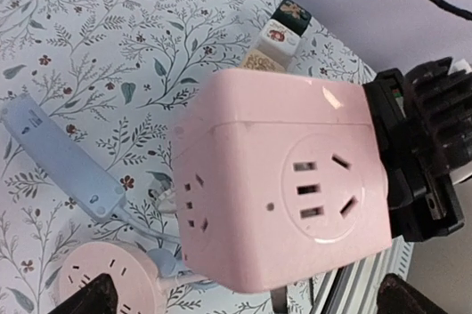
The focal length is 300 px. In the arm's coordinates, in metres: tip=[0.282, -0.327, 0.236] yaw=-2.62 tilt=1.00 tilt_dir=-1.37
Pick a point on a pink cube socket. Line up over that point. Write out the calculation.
Pink cube socket: at (281, 181)
Spot straight below the gripper: (247, 297)
Offset right in the picture ≈ 0.000 m
Offset up in the picture ≈ 0.034 m
Picture right, in the arm's axes = (cos(yaw), sin(yaw)) = (cos(-2.62), sin(-2.62)) = (-0.867, -0.498)
Picture up, in the arm's axes = (-sin(yaw), cos(yaw)) = (0.498, -0.867)
Move = offset right · picture right + offset up · picture up = 0.000 · (-0.867, -0.498) + 0.034 · (0.498, -0.867) = (0.017, -0.029) m
New position = tip + move = (0.282, -0.327) + (0.017, -0.029) = (0.299, -0.356) m
Length of the move = √(0.017² + (-0.029)²) = 0.034 m
Already lined up (within 0.02 m)? 0.034 ≥ 0.02, so no
